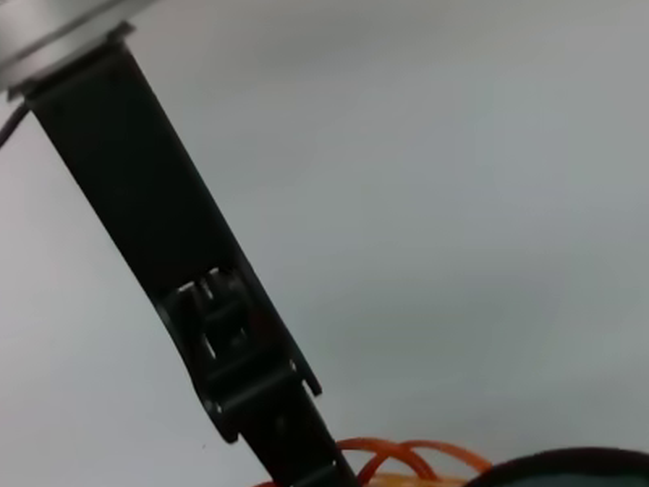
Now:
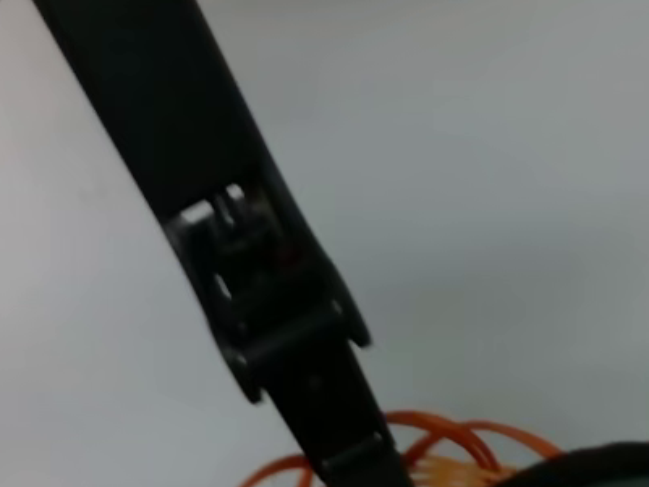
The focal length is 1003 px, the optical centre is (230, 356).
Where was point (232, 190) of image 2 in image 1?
[212, 270]
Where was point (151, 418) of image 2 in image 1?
[146, 450]
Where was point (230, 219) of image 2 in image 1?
[211, 294]
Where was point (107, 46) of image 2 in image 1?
[108, 171]
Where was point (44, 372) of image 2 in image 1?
[49, 413]
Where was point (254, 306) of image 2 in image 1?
[229, 366]
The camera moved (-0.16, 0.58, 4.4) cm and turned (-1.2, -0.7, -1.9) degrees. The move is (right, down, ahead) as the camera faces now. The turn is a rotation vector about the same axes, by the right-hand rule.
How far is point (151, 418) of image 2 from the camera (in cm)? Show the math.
In image 1: (146, 450)
Lens distortion: small
Without the rotation = (146, 450) rotated by (1.2, 0.7, 1.9) degrees = (156, 426)
Shift in y = 426 - 418 = 8 px, too small to triangulate
Depth by eye ≈ 34.6 cm
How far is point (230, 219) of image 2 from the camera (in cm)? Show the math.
In image 1: (211, 294)
Lens distortion: small
Without the rotation = (211, 294) rotated by (1.2, 0.7, 1.9) degrees = (226, 273)
Shift in y = 273 - 219 = 54 px
Pixels from centre = 273 - 356 = -83 px
Depth = (focal length × move down - pixels from centre × move ahead) / shift = (1003 × 0.58 - (-83) × 4.4) / 54 = (581.74 - (-365.2)) / 54 = 946.94 / 54 = 17.5 cm
